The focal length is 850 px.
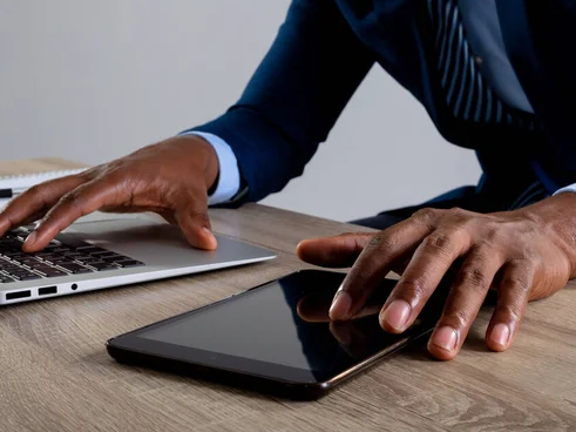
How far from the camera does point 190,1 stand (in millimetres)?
3333

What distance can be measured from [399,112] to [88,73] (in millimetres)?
1308

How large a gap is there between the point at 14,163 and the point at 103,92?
189 centimetres

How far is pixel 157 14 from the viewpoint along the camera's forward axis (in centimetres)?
330

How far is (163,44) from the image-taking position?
10.9 ft

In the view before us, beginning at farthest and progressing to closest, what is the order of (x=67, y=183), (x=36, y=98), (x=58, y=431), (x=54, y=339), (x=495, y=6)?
(x=36, y=98) > (x=495, y=6) > (x=67, y=183) > (x=54, y=339) > (x=58, y=431)

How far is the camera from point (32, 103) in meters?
3.22

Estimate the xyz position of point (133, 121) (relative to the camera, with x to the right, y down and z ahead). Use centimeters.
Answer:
(-61, -37, 334)

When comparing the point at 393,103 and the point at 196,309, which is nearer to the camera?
the point at 196,309

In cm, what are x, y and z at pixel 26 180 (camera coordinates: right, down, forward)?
(-37, -5, 121)

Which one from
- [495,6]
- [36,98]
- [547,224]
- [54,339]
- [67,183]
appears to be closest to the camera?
[54,339]

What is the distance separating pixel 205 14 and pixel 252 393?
3.02 metres

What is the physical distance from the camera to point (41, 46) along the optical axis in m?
3.18

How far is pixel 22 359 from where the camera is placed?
1.81 ft

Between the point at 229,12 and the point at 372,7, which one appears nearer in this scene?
the point at 372,7

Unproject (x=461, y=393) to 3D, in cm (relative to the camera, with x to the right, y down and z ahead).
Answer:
(10, 10, 50)

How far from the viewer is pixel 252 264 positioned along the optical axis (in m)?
0.80

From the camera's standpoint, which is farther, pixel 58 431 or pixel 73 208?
pixel 73 208

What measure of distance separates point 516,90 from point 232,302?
2.34ft

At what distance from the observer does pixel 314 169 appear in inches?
145

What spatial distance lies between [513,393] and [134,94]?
298cm

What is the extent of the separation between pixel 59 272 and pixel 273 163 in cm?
58

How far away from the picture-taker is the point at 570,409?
0.48m
